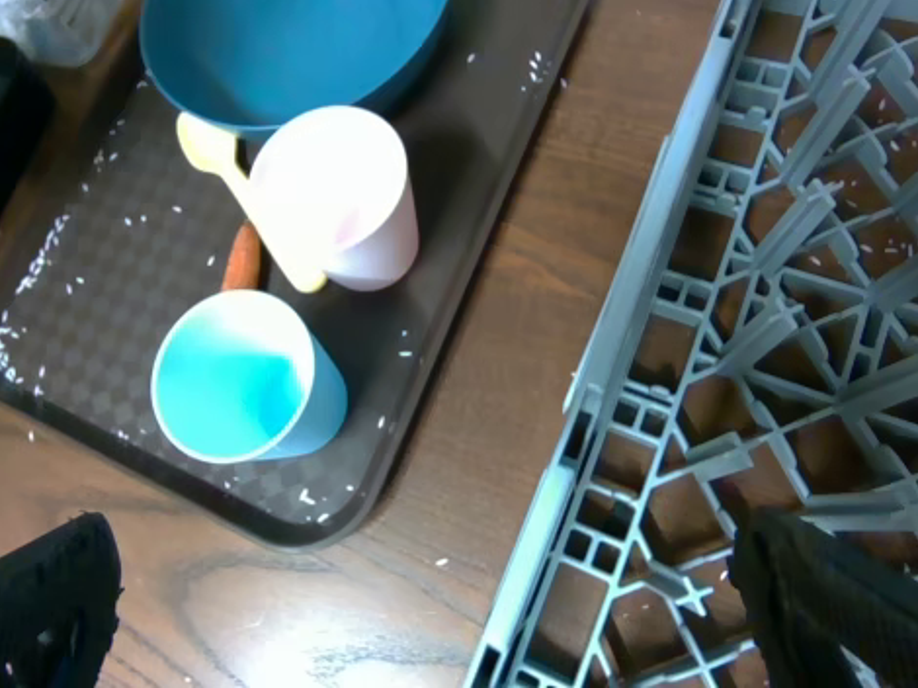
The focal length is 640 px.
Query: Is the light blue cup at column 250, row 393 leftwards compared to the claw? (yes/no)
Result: yes
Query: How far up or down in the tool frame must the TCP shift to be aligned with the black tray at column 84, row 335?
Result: 9.5cm down
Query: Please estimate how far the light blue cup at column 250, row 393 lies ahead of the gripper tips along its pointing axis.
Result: ~22.5cm
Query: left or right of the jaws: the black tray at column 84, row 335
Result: left
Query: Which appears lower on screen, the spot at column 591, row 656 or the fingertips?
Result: the spot at column 591, row 656
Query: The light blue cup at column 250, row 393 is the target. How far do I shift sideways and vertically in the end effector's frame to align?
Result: 9.0cm left and 10.1cm down
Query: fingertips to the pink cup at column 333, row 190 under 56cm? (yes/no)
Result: yes
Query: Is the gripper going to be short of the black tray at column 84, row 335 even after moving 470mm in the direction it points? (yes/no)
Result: no
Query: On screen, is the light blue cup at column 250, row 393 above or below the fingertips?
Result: above
